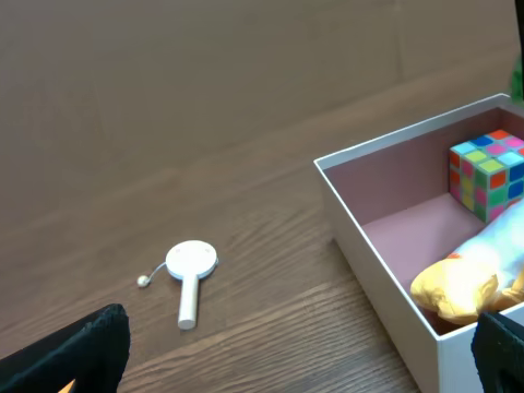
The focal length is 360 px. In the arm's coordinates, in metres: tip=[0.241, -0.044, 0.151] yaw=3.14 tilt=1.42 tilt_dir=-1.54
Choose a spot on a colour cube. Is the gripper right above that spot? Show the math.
Colour cube: pixel (497, 163)
Where the gripper would land: below the picture
Offset right in the picture ≈ 0.147 m
Offset up in the picture ≈ 0.205 m
Picture right, in the arm's axes = (cos(yaw), sin(yaw)) = (cos(3.14), sin(3.14)) = (-1.000, 0.002)
Picture up, in the arm's axes = (-sin(yaw), cos(yaw)) = (-0.002, -1.000)
Move = offset right × picture right + offset up × picture up = 0.147 × (-1.000, 0.002) + 0.205 × (-0.002, -1.000) = (-0.147, -0.205) m
Goal = tip + move = (0.241, -0.044) + (-0.147, -0.205) = (0.094, -0.249) m
Length of the move = √((-0.147)² + (-0.205)²) = 0.252 m
Lined up (within 0.02 m)? 0.252 ≥ 0.02, so no
